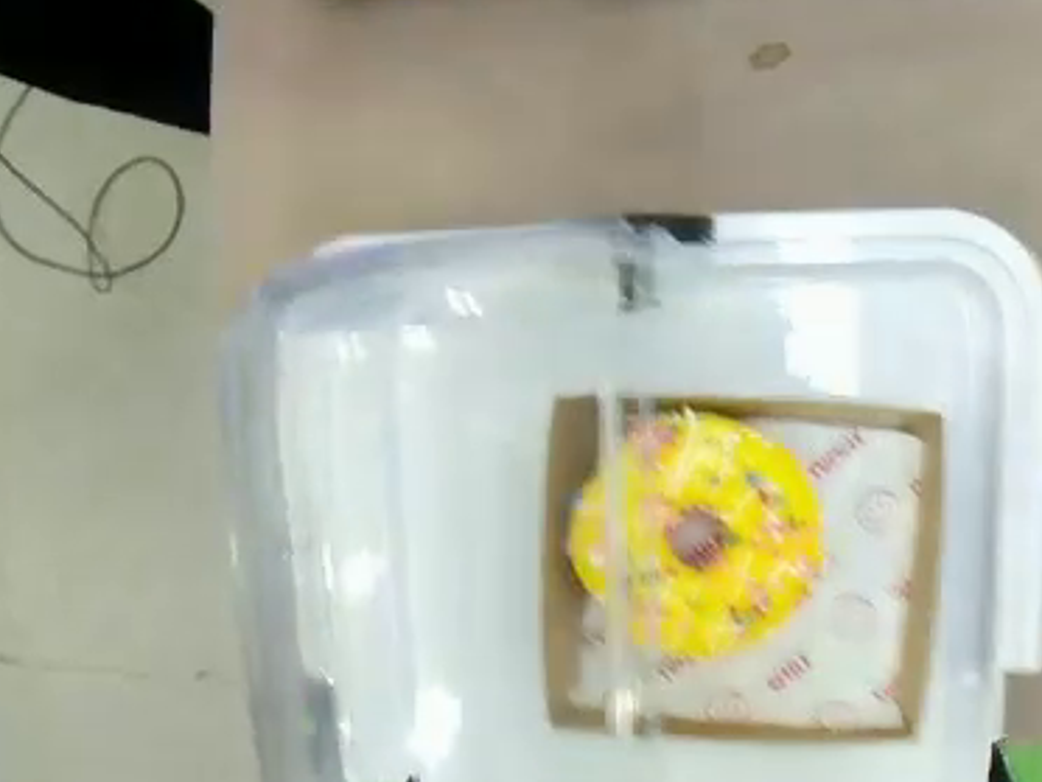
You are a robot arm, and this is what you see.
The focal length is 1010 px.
Q1. Which side should I shove the yellow donut from, right or left, so it slides out of the frame across the closer side edge?
A1. left

Q2. Suppose you stand behind the camera facing the same way. Which shoulder, left or right, is the yellow donut farther from?
A2. left

